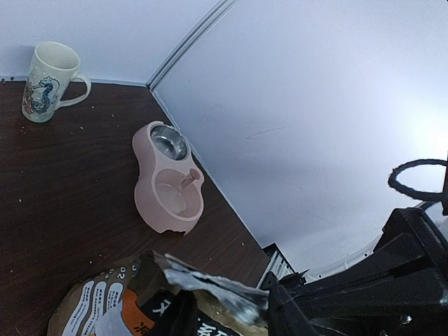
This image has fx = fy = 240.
Question: To grab the mug seen at (39, 101), do I steer left or right?
Answer: Left

Question: Tell me the along-axis distance from the gripper's tips to the mug seen at (39, 101).
Answer: 27.4 centimeters

Question: Does the hand have to go higher or lower in its camera image to point at the mug seen at (39, 101)?
Answer: Up

